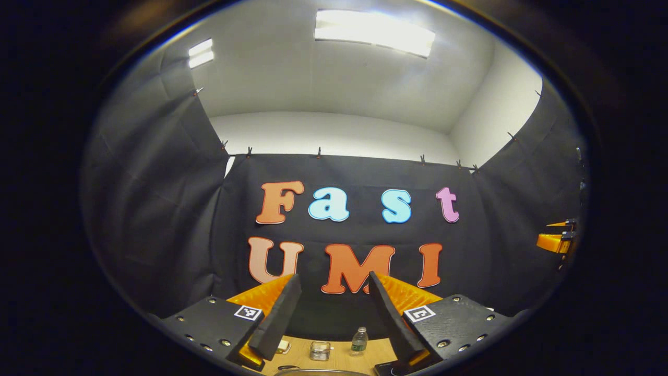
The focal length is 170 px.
**Can you tell how far pixel <230, 125> is from the camera? Report lengths in feet. No need to be exact. Just the number.**
8

**How much larger is the depth of pixel <390, 137> than that of pixel <222, 290>? Report lengths in feet. No need to be exact. Just the number.**
5

**Now find how far pixel <330, 246> is from pixel <390, 137>. Report lengths in feet. No need to be exact. Just the number.**
7

**how far away is pixel <428, 117> from the camera in this shot
Report lengths in feet. No need to be exact. Just the number.**
7

**Depth to pixel <416, 247>, please. Report lengths in feet. No need to be exact. Just the number.**
3

